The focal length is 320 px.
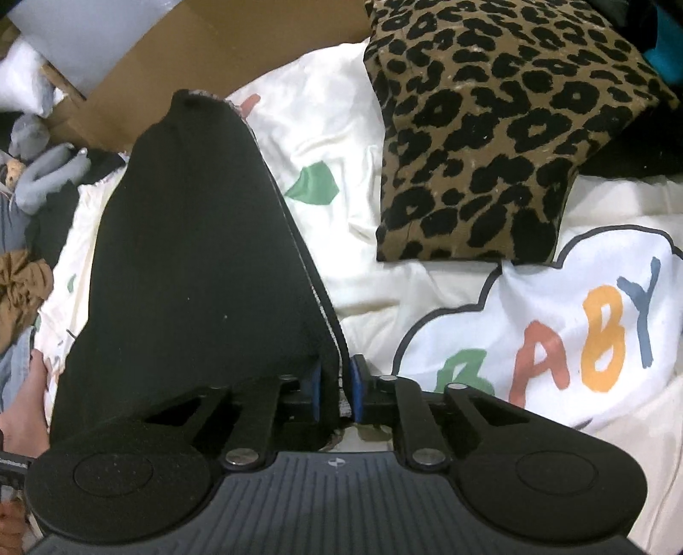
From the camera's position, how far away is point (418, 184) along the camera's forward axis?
162mm

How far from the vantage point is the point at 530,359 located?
10.7 cm

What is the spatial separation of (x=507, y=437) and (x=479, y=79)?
172mm

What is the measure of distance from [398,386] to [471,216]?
8.4 cm

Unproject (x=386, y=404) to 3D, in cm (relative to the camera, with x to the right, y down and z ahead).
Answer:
(1.5, 3.5, 9.2)

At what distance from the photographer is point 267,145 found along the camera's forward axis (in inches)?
11.47

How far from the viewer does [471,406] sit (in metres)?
0.073

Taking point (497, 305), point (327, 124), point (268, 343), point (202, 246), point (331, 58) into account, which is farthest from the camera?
point (331, 58)

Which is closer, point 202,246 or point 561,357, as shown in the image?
point 561,357

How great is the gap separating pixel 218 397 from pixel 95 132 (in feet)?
3.250

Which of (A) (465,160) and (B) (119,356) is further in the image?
(B) (119,356)

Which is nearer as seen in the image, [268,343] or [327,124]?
[268,343]

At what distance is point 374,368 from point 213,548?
12.3 centimetres

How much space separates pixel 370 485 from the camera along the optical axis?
4.7 cm

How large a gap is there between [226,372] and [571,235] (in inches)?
7.83

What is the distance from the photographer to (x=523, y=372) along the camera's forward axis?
0.107 metres

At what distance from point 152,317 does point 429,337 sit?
19.0 centimetres

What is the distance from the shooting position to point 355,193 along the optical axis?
0.639 feet

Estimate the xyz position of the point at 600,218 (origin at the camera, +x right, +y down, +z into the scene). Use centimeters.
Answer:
(13.8, -3.8, 12.1)

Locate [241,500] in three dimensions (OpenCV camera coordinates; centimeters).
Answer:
(-1.6, 3.4, 4.2)

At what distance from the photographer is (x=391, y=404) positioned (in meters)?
0.090

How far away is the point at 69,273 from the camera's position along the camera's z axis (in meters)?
0.469

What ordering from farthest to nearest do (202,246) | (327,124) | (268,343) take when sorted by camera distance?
(327,124) → (202,246) → (268,343)
